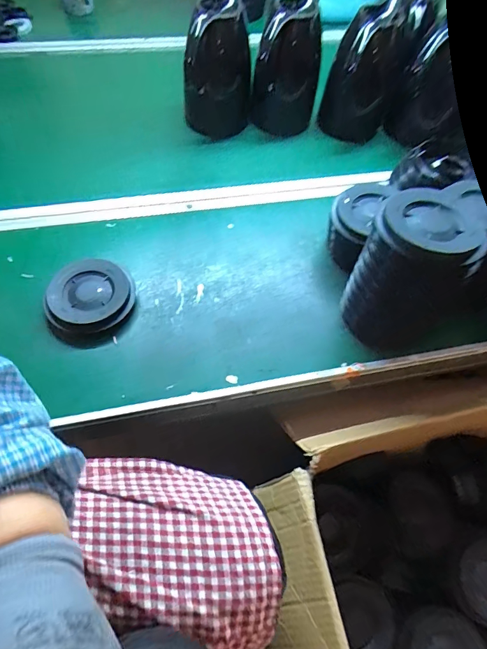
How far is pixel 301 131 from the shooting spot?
861 mm

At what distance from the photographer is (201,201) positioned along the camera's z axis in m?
0.69

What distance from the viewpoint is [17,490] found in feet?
0.78

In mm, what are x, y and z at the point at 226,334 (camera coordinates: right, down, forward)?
(-24, 14, 562)

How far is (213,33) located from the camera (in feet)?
2.24

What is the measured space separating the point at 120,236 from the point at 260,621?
1.728ft

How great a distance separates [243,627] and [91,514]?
15.7 centimetres

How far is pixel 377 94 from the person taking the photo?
0.77 meters

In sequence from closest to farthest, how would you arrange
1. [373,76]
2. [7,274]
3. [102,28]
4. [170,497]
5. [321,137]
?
1. [170,497]
2. [7,274]
3. [373,76]
4. [321,137]
5. [102,28]

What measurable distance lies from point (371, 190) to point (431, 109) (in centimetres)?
34.1

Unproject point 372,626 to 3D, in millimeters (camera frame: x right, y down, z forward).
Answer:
(190, 445, 605)

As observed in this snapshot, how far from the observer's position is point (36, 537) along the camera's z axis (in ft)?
0.73

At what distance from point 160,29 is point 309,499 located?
4.204 ft

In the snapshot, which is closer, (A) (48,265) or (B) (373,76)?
(A) (48,265)

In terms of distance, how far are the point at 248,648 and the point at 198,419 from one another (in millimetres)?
345

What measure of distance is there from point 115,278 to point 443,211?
426 millimetres

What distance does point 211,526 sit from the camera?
0.36m

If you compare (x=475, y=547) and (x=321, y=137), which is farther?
(x=321, y=137)

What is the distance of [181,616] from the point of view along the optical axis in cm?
31.8

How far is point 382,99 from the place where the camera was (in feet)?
2.56

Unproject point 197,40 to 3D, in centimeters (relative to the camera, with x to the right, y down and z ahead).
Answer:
(-7.7, -47.3, 66.3)

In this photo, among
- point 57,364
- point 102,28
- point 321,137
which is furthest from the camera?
point 102,28

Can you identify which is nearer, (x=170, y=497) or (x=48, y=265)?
(x=170, y=497)
